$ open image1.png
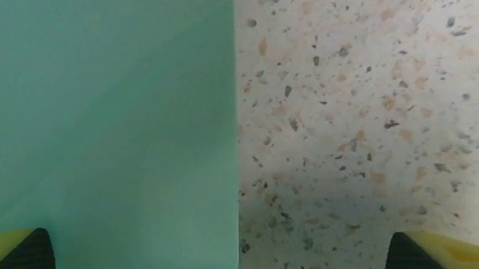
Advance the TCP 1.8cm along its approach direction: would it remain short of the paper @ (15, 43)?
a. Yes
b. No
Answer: a
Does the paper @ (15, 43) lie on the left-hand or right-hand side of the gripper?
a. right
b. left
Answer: b
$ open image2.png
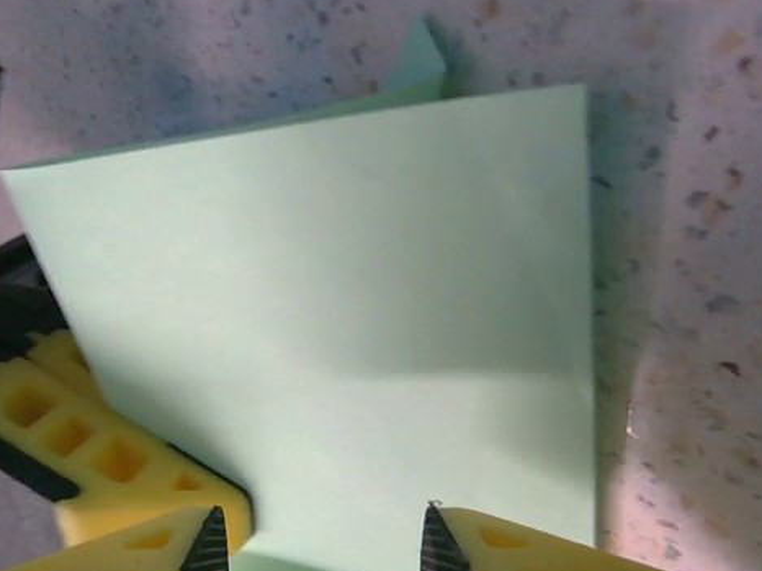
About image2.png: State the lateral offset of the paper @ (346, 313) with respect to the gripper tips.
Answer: Right: 0.4cm
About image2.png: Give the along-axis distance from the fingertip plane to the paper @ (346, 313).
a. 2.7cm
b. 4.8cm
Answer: a
